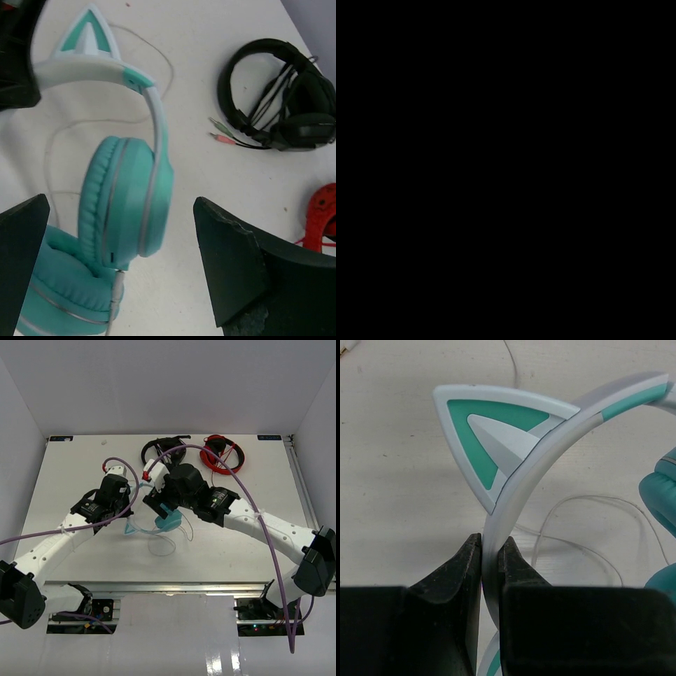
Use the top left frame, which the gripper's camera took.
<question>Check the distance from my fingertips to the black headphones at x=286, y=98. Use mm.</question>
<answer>Roughly 407 mm</answer>
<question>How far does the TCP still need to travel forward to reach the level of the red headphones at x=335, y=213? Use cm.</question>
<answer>Roughly 11.8 cm</answer>
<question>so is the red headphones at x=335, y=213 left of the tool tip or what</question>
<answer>No</answer>
